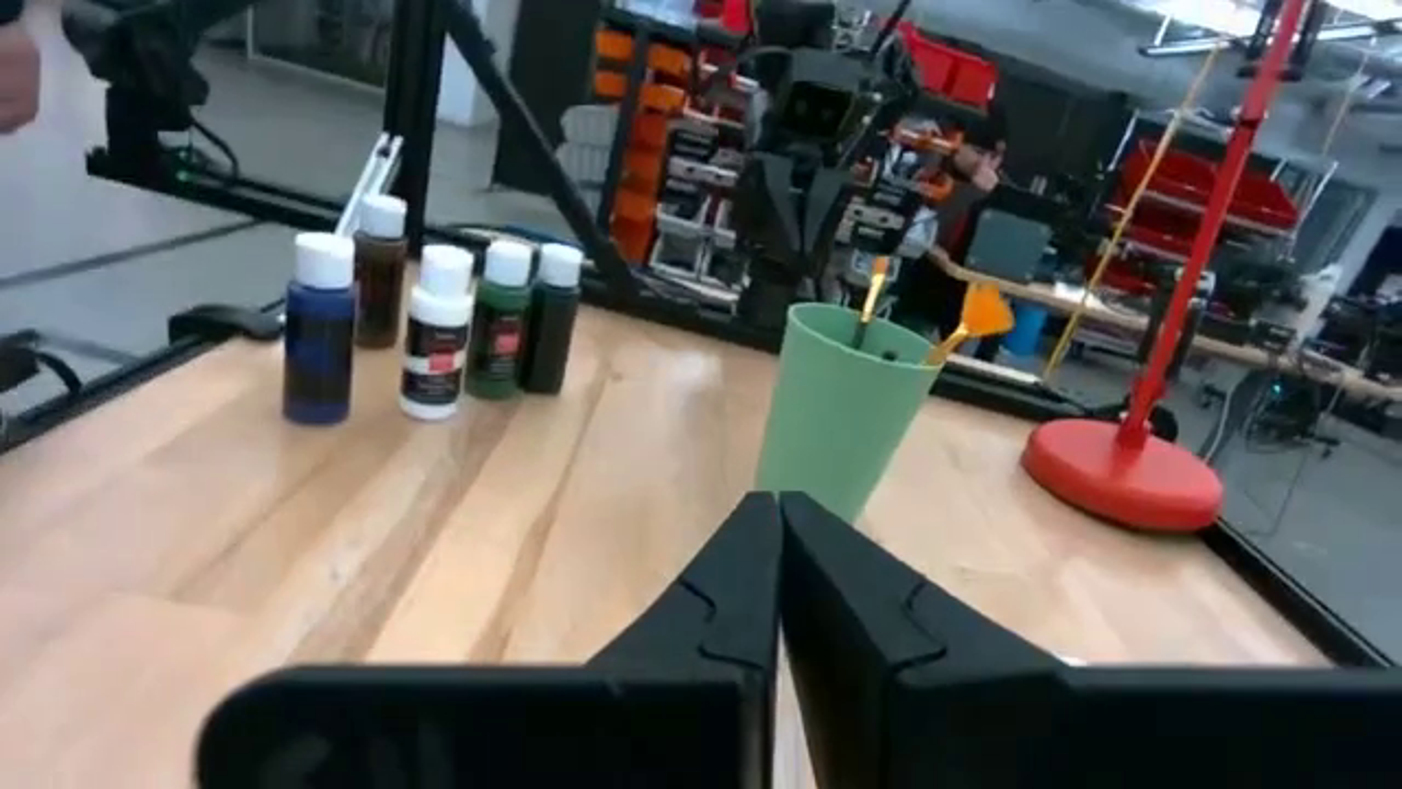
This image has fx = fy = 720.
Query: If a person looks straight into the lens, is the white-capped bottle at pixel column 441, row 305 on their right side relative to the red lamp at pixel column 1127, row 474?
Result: yes
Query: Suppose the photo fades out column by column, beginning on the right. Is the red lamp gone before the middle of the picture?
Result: yes
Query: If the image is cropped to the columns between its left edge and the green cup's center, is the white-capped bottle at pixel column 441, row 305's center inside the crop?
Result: yes
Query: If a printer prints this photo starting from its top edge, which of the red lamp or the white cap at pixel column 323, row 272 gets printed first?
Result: the white cap
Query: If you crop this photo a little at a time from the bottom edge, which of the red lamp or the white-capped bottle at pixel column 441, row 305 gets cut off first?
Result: the red lamp
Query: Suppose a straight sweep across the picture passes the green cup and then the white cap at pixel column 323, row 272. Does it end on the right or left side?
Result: left
